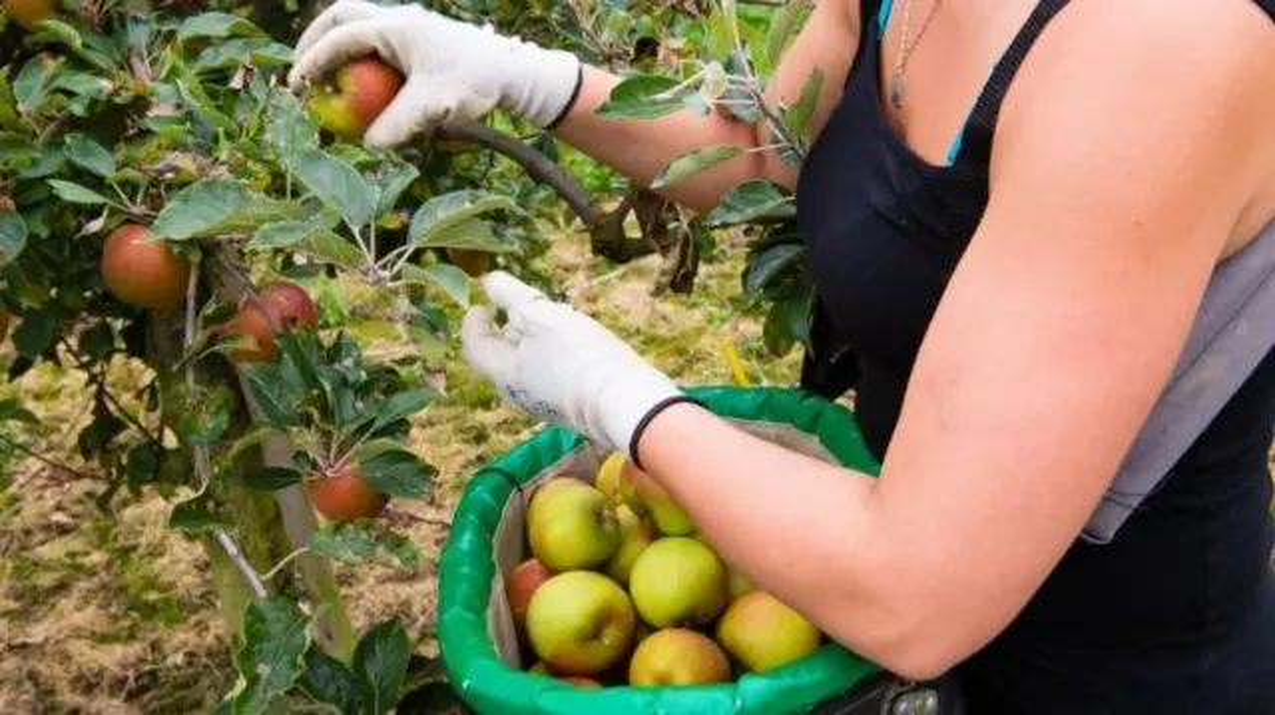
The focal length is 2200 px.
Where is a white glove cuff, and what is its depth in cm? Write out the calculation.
Pixel: (538, 82)
Edge pixels: (507, 38), (564, 116)
Apparent size = √((564 − 507)² + (116 − 38)²) = 97 px
True size ≈ 7.5 cm
Depth = focal length × true size ÷ apparent size = 2200 × 7.5 ÷ 97 = 170.1 cm
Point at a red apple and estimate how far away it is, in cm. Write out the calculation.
Pixel: (355, 96)
Edge pixels: (319, 124), (393, 68)
Apparent size = √((393 − 319)² + (124 − 68)²) = 93 px
True size ≈ 6.9 cm
Depth = focal length × true size ÷ apparent size = 2200 × 6.9 ÷ 93 = 163.2 cm
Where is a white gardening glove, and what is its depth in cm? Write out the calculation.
Pixel: (564, 365)
Edge pixels: (471, 309), (650, 417)
Apparent size = √((650 − 471)² + (417 − 309)²) = 209 px
True size ≈ 14.0 cm
Depth = focal length × true size ÷ apparent size = 2200 × 14.0 ÷ 209 = 147.4 cm
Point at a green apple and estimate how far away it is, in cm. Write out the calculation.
Pixel: (580, 624)
Edge pixels: (526, 622), (636, 624)
Apparent size = √((636 − 526)² + (624 − 622)²) = 110 px
True size ≈ 7.4 cm
Depth = focal length × true size ÷ apparent size = 2200 × 7.4 ÷ 110 = 148.0 cm
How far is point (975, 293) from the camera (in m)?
1.209
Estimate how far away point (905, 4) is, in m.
1.442
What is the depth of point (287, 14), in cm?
202.4
